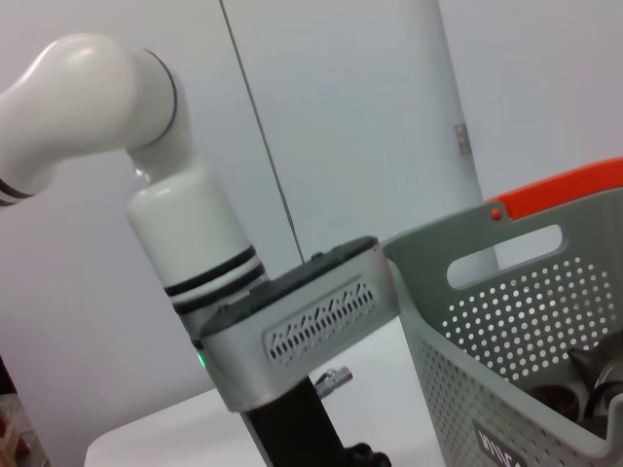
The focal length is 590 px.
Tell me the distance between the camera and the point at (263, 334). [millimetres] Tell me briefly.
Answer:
The point at (263, 334) is at a depth of 340 mm.
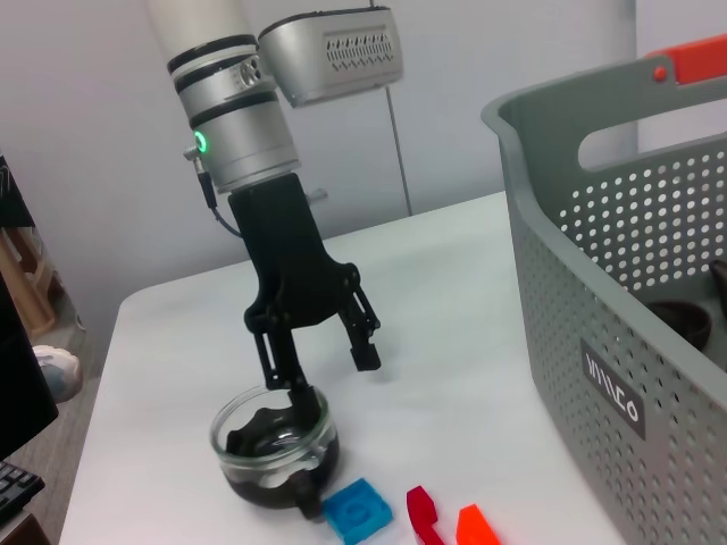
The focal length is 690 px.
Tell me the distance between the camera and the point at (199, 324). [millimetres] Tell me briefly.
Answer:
The point at (199, 324) is at a depth of 651 mm.
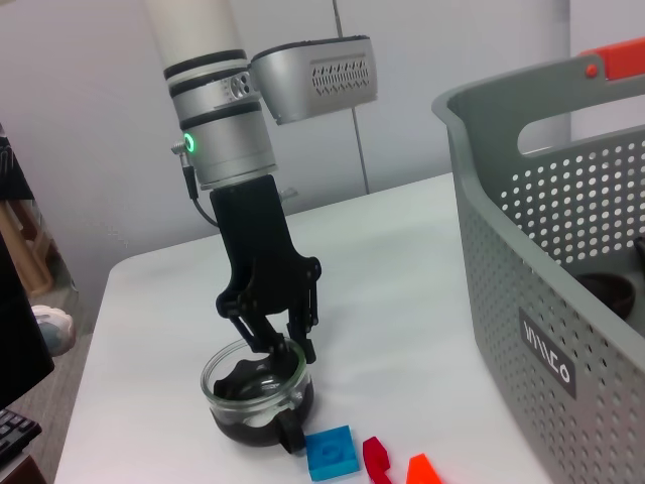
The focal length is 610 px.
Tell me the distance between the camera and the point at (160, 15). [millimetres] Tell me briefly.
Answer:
The point at (160, 15) is at a depth of 371 mm.
